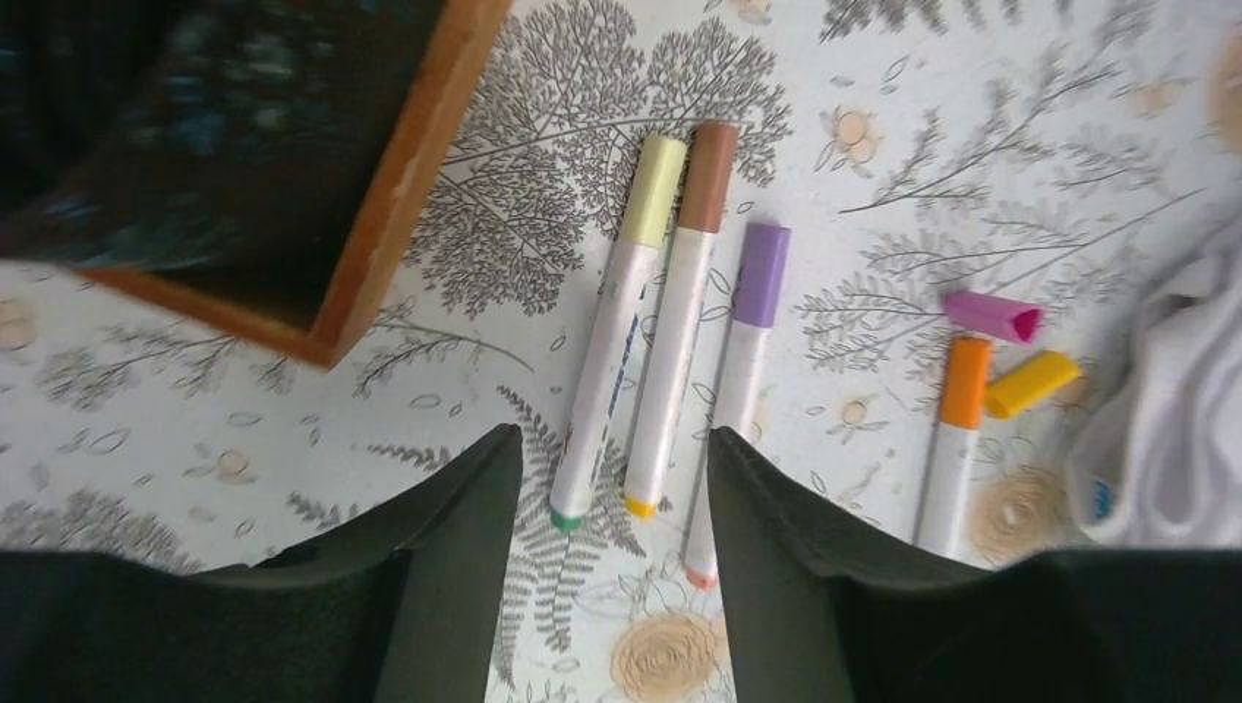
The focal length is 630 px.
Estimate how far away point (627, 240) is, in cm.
18.5
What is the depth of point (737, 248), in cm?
19.6
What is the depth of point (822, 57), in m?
0.19
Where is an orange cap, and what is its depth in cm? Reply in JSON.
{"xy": [962, 384], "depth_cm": 21.6}
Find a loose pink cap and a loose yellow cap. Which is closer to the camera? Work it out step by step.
Loose pink cap: pixel (993, 315), depth ≈ 19.3 cm
Loose yellow cap: pixel (1030, 384), depth ≈ 22.0 cm
Comparison: 19.3 < 22.0
Answer: loose pink cap
